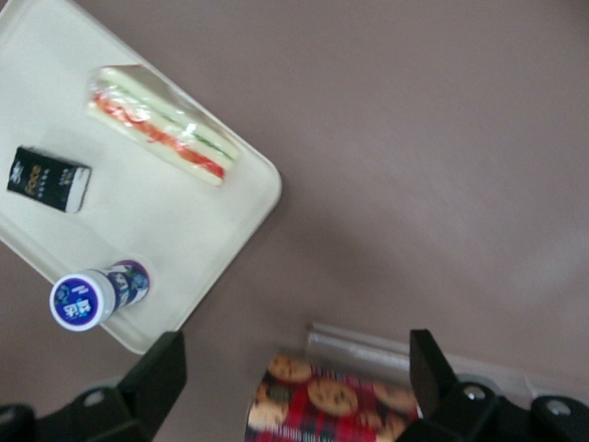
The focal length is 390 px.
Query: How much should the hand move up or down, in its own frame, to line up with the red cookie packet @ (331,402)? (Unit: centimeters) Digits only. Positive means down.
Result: 14.6
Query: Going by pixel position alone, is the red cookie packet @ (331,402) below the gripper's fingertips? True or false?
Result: true
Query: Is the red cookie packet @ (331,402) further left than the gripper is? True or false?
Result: false
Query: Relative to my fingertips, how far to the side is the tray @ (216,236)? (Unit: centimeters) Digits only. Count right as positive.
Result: -11.3
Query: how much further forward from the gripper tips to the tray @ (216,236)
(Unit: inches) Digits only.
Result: 10.7
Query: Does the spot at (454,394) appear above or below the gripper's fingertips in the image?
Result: below
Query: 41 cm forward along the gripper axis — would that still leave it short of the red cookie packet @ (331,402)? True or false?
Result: false
